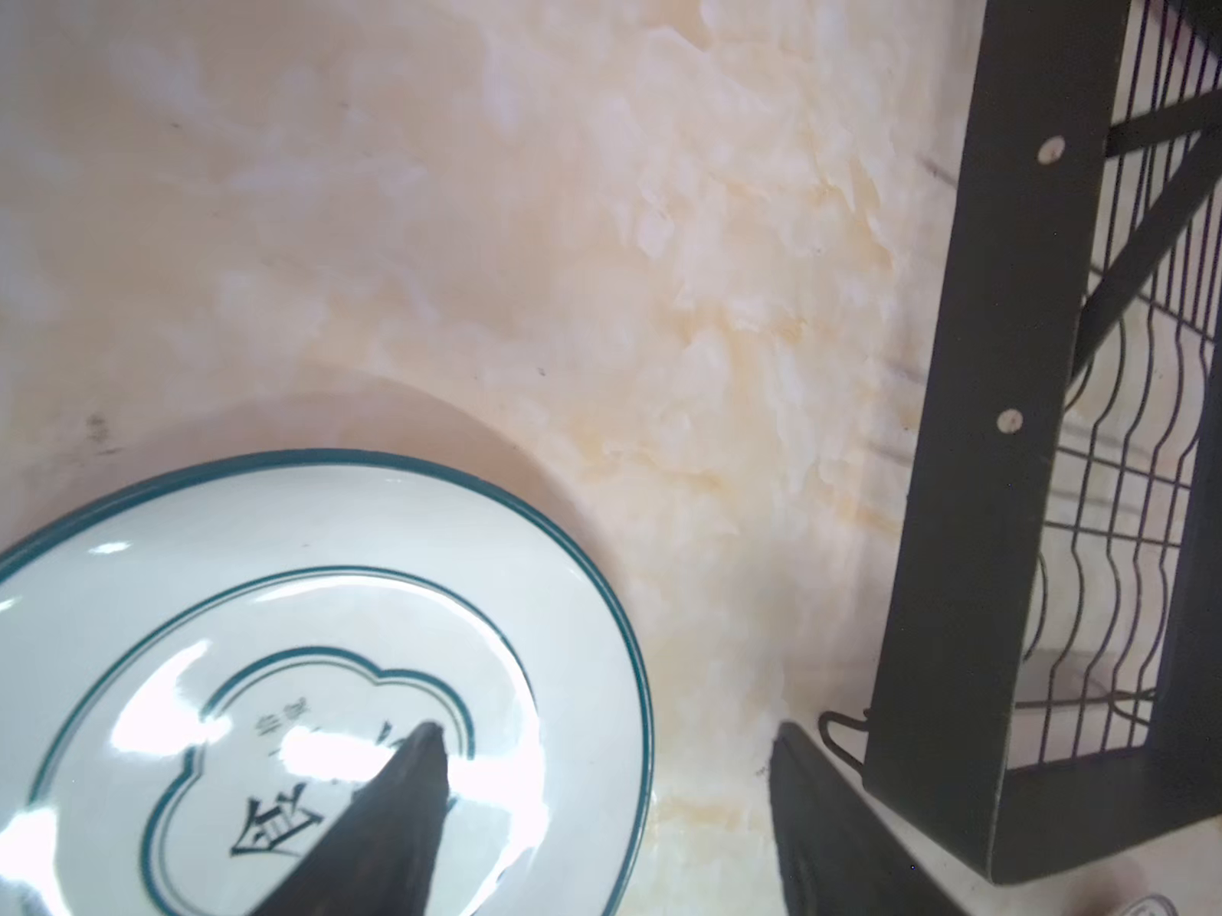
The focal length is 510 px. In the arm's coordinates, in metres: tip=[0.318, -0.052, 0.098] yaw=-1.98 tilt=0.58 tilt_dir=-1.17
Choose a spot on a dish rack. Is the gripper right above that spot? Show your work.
Dish rack: pixel (1126, 451)
Going straight down, the gripper lands at: (493, 609)
Offset right in the image: about 0.362 m
Offset up in the image: about 0.044 m
Image right, in the arm's axes = (cos(yaw), sin(yaw)) = (cos(-1.98), sin(-1.98)) = (-0.398, -0.917)
Image up, in the arm's axes = (-sin(yaw), cos(yaw)) = (0.917, -0.398)
Move = offset right * image right + offset up * image up = 0.362 * (-0.398, -0.917) + 0.044 * (0.917, -0.398) = (-0.104, -0.349) m
Goal = tip + move = (0.318, -0.052) + (-0.104, -0.349) = (0.214, -0.401) m
Distance to move = sqrt((-0.104)^2 + (-0.349)^2) = 0.364 m
Lined up (within 0.02 m)? 0.364 >= 0.02, so no
